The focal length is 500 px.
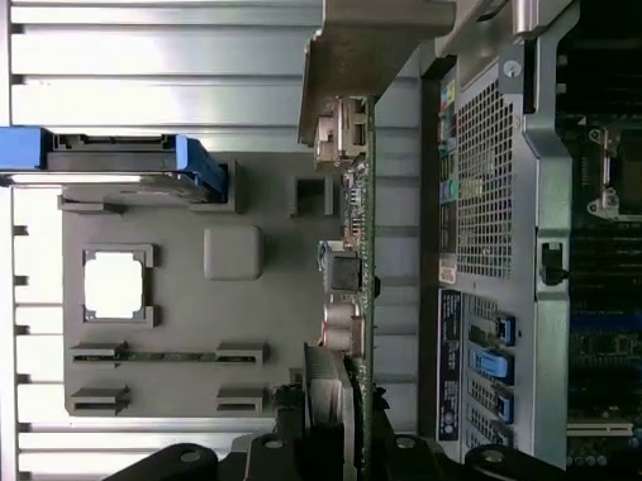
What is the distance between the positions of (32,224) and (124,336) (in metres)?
0.118

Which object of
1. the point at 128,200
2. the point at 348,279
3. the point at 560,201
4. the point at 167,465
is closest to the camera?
the point at 167,465

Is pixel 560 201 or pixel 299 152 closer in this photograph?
pixel 560 201

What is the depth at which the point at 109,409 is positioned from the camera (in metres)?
0.361

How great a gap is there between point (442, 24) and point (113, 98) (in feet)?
1.180

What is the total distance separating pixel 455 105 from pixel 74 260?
308 millimetres

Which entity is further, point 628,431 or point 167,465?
point 628,431

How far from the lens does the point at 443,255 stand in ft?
1.234

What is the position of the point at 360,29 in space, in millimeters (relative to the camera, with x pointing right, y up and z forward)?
(8, 41, 99)

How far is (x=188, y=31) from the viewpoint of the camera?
0.397 meters

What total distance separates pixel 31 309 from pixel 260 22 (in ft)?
0.968

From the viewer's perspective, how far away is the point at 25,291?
390 mm

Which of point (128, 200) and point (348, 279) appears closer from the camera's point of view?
point (348, 279)

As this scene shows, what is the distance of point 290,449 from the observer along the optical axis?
104 mm

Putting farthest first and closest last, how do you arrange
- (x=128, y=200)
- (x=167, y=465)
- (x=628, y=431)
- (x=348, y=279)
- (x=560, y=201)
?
(x=628, y=431)
(x=128, y=200)
(x=560, y=201)
(x=348, y=279)
(x=167, y=465)

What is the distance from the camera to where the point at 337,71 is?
4.59 inches

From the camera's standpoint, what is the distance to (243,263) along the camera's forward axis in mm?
252

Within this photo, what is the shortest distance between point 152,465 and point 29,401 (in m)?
0.371

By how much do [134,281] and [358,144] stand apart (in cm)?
29.1

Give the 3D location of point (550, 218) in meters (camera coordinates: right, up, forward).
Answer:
(0.107, 0.010, 0.237)

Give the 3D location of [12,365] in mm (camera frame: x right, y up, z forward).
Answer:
(-251, -101, 388)

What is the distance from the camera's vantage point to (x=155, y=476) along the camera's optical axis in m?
0.089

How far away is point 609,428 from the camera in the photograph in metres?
0.377
